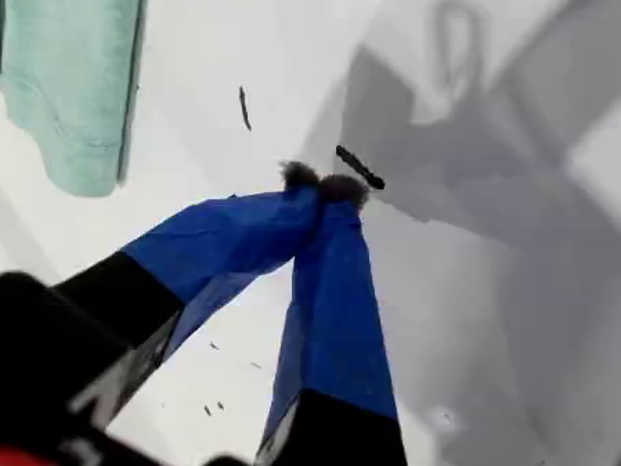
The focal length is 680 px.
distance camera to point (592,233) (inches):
5.0
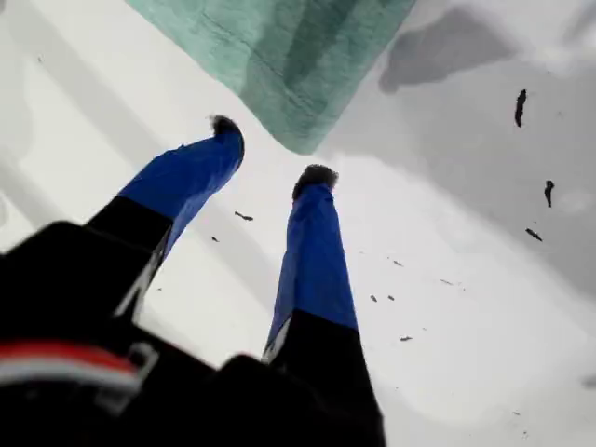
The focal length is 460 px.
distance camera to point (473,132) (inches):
6.4
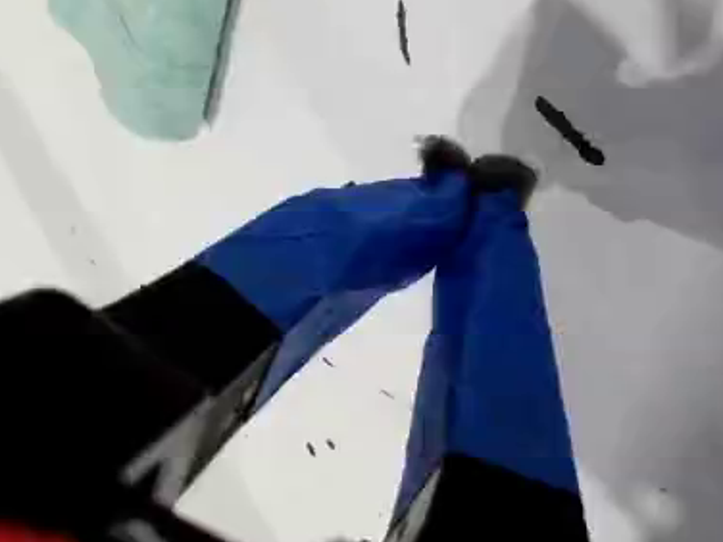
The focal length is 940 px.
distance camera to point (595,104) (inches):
5.7
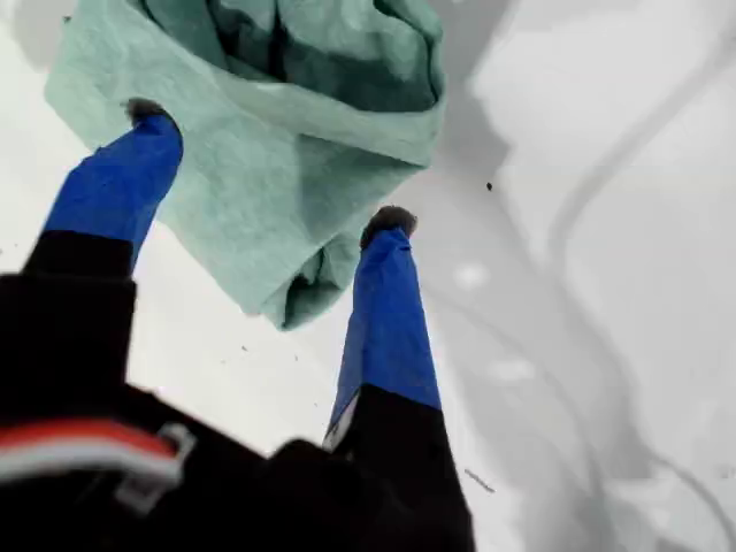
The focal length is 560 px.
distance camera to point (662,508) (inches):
10.2
